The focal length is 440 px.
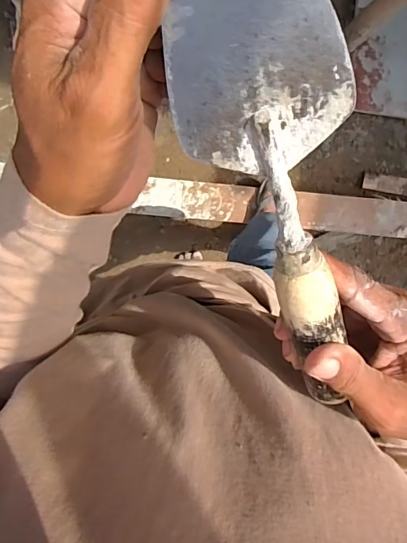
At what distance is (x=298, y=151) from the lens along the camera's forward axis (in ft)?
0.748

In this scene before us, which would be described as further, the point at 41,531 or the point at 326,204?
the point at 326,204

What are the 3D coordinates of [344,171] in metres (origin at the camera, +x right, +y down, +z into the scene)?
(0.447, -0.319, 1.341)

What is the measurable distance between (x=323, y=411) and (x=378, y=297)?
0.099 metres

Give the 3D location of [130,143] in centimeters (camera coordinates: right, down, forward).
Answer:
(-3.0, -5.4, 17.9)

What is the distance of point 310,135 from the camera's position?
0.220 metres

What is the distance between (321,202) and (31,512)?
1.205 m

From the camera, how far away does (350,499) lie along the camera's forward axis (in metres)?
0.238

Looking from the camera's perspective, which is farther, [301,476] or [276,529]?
[301,476]

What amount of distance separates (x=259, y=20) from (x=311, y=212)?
45.35 inches

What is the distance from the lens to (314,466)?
24.9cm

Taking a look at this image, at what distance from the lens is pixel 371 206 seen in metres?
1.294

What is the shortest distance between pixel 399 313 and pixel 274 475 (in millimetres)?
115

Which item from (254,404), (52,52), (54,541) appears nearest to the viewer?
(52,52)

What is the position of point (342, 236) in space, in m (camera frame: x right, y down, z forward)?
(0.442, -0.114, 1.355)

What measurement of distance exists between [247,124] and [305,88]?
33 mm

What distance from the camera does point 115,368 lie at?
308 millimetres

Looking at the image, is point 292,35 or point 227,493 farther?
point 227,493

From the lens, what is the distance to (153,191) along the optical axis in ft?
4.160

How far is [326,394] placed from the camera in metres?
0.288

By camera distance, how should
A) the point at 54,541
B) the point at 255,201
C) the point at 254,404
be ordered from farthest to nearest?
the point at 255,201
the point at 254,404
the point at 54,541

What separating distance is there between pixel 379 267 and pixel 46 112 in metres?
1.378

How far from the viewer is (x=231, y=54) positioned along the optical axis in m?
0.187
